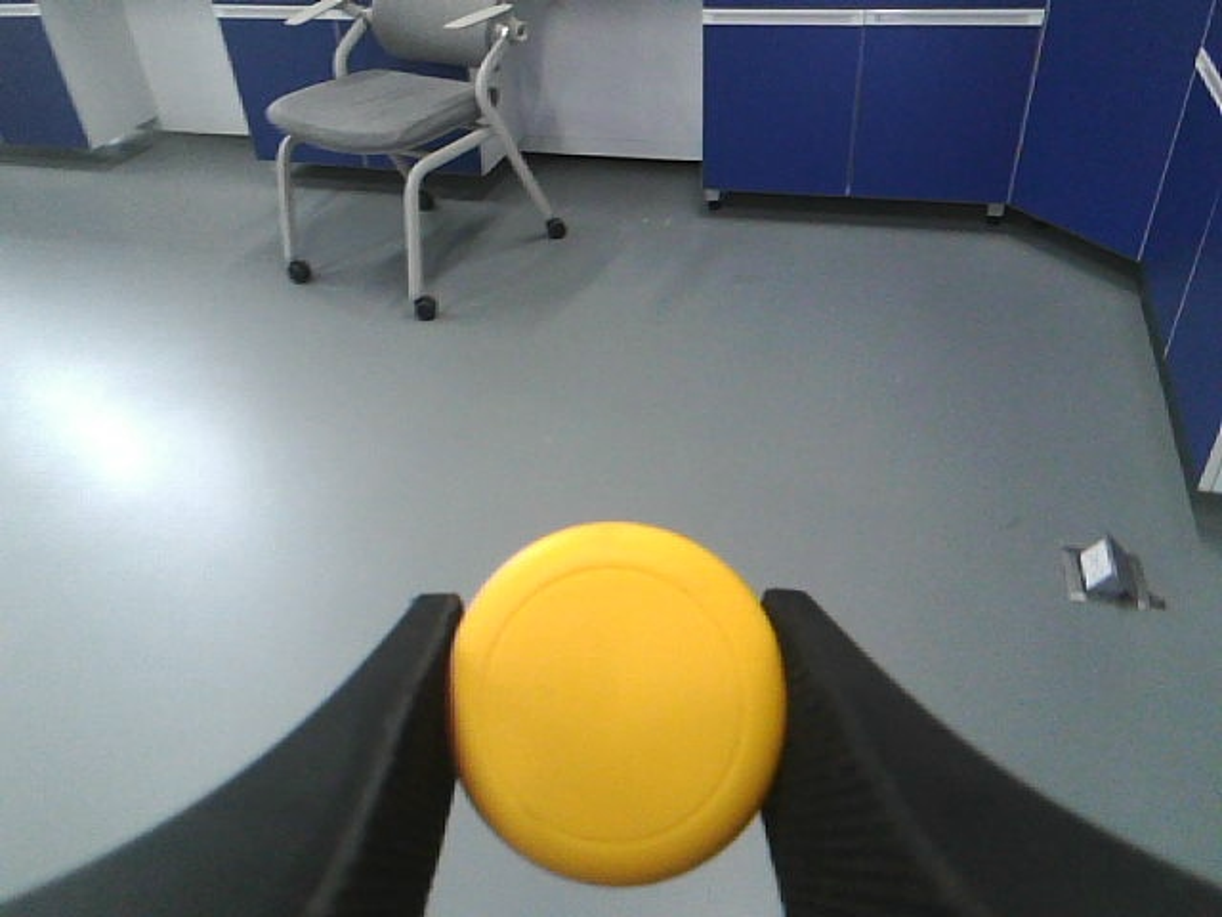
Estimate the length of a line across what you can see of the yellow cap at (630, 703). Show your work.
Actual size: about 3.5 cm
Opposite edges: (453, 703), (783, 703)
Size in pixels = 783 - 453 = 330 px
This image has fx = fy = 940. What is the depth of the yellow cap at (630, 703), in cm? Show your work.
Distance = focal length * actual size / size in pixels = 940 * 3.5 / 330 = 10.0 cm
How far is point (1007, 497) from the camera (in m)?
1.64
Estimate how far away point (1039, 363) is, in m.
1.95
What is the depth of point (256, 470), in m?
1.82
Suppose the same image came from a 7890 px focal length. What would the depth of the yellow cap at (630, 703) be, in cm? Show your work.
Distance = focal length * actual size / size in pixels = 7890 * 3.5 / 330 = 83.7 cm
